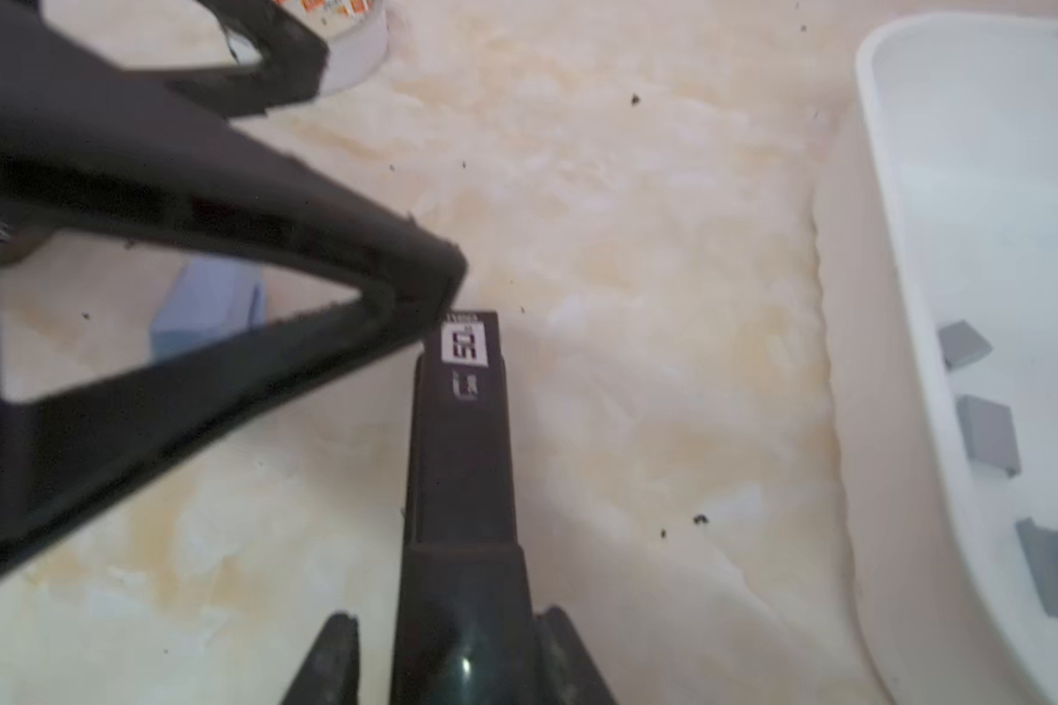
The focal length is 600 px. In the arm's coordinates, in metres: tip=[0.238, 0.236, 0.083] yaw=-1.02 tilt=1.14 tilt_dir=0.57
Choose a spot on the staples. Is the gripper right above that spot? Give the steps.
Staples: pixel (988, 432)
Spot straight below the gripper: (438, 654)
Gap right in the picture ≈ 0.174 m
Gap up in the picture ≈ 0.067 m
Picture right, in the arm's axes = (cos(yaw), sin(yaw)) = (cos(-1.02), sin(-1.02)) = (0.523, -0.852)
Picture up, in the arm's axes = (-sin(yaw), cos(yaw)) = (0.852, 0.523)
Move = gap right × picture right + gap up × picture up = 0.174 × (0.523, -0.852) + 0.067 × (0.852, 0.523) = (0.148, -0.113) m
Goal = tip + move = (0.238, 0.236) + (0.148, -0.113) = (0.386, 0.123) m
Length of the move = √(0.148² + (-0.113)²) = 0.186 m
Lined up (within 0.02 m)? 0.186 ≥ 0.02, so no
